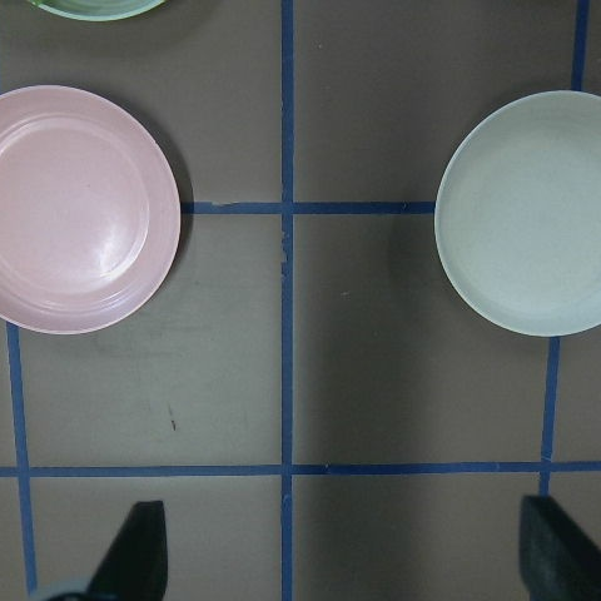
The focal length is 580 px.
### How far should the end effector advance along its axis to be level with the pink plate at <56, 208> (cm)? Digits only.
34.4

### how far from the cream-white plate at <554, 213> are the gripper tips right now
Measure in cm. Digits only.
42.1

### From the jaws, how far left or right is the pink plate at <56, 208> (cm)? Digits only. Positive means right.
-21.6

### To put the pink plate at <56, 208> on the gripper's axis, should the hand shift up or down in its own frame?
up

